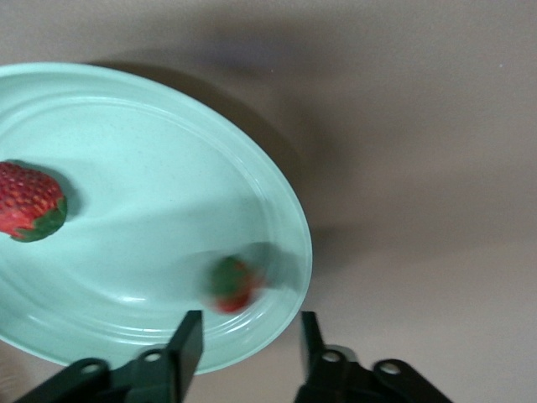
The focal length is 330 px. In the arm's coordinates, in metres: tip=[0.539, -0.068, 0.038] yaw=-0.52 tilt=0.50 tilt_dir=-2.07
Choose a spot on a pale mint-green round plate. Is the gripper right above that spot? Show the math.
Pale mint-green round plate: at (172, 192)
Where the gripper would land: (252, 281)
Offset right in the image ~ -0.039 m
Offset up in the image ~ 0.056 m
Image right, in the arm's axes = (cos(yaw), sin(yaw)) = (cos(-0.52), sin(-0.52)) = (0.868, -0.497)
Image up, in the arm's axes = (-sin(yaw), cos(yaw)) = (0.497, 0.868)
Move = offset right * image right + offset up * image up = -0.039 * (0.868, -0.497) + 0.056 * (0.497, 0.868) = (-0.006, 0.068) m
Goal = tip + move = (0.539, -0.068) + (-0.006, 0.068) = (0.533, 0.000) m
Distance to move = sqrt((-0.006)**2 + 0.068**2) = 0.068 m
Lined up (within 0.02 m)? 0.068 >= 0.02, so no
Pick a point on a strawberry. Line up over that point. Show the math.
Strawberry: at (32, 199)
Where the gripper would land: (252, 281)
Offset right in the image ~ -0.095 m
Offset up in the image ~ 0.067 m
Image right, in the arm's axes = (cos(yaw), sin(yaw)) = (cos(-0.52), sin(-0.52)) = (0.868, -0.497)
Image up, in the arm's axes = (-sin(yaw), cos(yaw)) = (0.497, 0.868)
Move = offset right * image right + offset up * image up = -0.095 * (0.868, -0.497) + 0.067 * (0.497, 0.868) = (-0.049, 0.105) m
Goal = tip + move = (0.539, -0.068) + (-0.049, 0.105) = (0.490, 0.037) m
Distance to move = sqrt((-0.049)**2 + 0.105**2) = 0.116 m
Lined up before moving (within 0.02 m)? 0.116 >= 0.02, so no
